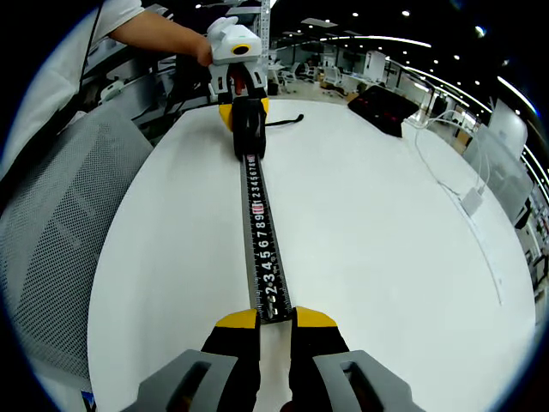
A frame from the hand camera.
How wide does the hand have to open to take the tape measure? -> around 2.8 centimeters
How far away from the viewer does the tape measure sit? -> around 12.1 centimeters
